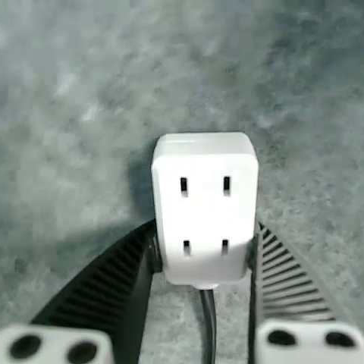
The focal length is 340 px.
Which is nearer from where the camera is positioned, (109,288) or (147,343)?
(109,288)

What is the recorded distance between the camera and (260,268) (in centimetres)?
9.6

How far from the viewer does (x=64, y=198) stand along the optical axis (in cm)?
12.0

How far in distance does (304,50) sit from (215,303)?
0.340 feet

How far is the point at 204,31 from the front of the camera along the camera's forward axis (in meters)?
0.096

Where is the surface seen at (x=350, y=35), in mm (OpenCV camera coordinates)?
(47, -41, 96)

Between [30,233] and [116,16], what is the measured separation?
0.082m

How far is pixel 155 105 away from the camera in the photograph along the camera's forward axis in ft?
0.345

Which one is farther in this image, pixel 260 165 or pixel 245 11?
pixel 260 165

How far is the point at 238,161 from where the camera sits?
3.83 inches

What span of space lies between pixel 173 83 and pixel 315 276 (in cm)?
6.8

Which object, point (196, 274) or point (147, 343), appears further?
point (147, 343)

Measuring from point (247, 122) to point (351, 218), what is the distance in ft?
0.179

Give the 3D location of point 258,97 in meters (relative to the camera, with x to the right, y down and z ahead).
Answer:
(0.023, -0.026, 0.104)

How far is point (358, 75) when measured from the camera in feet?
0.330

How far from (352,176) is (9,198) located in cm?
11.9

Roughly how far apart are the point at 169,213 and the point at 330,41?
0.069m

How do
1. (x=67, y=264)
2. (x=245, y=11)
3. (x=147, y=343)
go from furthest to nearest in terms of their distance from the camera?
(x=147, y=343) > (x=67, y=264) > (x=245, y=11)

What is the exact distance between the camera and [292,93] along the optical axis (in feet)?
0.339

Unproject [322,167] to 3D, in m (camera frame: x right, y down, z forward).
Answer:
(0.047, -0.005, 0.115)

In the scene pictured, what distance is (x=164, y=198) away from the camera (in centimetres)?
10.5

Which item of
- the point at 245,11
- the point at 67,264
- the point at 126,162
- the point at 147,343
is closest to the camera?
the point at 245,11

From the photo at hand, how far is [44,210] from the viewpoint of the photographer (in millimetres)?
123
